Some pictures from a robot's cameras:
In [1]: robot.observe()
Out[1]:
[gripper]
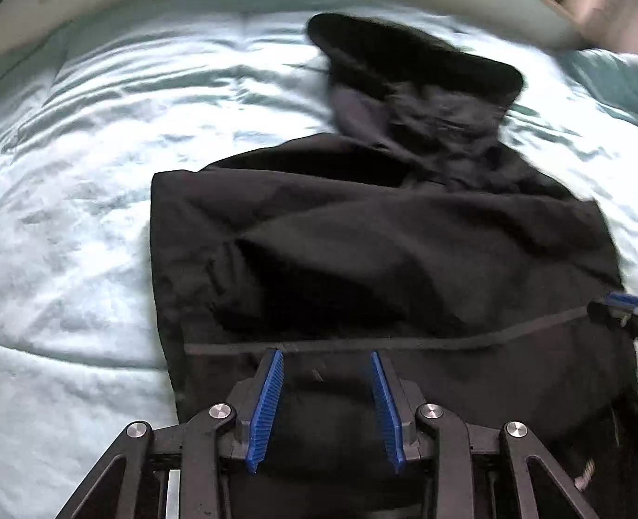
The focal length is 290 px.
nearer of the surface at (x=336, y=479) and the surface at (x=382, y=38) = surface at (x=336, y=479)
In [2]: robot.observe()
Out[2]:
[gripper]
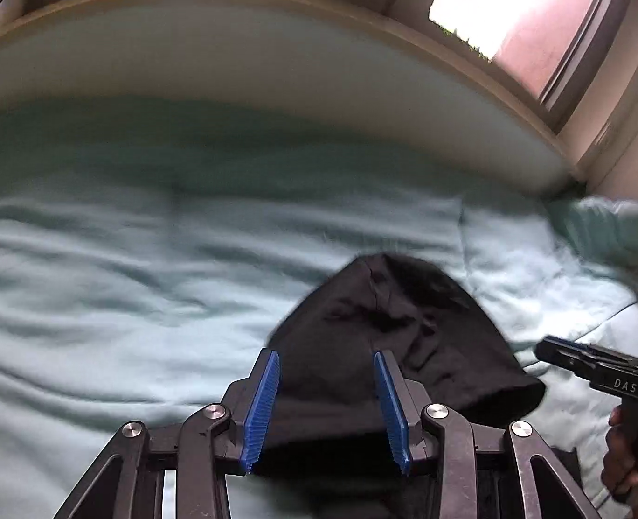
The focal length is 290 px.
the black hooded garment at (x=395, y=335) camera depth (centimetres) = 23.0
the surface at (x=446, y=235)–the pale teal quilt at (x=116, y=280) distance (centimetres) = 35.6
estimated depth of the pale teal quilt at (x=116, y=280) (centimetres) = 18.6
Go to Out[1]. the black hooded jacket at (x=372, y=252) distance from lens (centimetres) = 16.4
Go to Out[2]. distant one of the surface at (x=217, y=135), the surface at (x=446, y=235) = surface at (x=446, y=235)
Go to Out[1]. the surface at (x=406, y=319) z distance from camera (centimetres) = 17.2
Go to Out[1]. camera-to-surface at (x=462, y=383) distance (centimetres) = 15.7
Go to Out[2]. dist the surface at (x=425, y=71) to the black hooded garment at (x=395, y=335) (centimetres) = 31.7
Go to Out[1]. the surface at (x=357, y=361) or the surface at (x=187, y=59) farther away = surface at (x=187, y=59)
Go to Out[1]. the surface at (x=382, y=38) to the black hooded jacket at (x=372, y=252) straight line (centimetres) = 25.7
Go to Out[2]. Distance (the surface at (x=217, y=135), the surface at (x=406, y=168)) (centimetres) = 24.0
